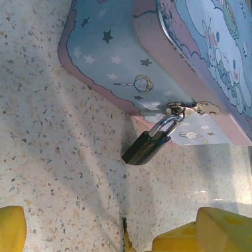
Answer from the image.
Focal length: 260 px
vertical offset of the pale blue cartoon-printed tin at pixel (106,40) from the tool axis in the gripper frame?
up 5.1 cm
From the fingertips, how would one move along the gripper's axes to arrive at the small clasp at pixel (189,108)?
right 5.5 cm, up 0.2 cm, forward 9.9 cm
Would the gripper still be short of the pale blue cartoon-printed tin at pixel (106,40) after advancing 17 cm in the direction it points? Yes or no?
no
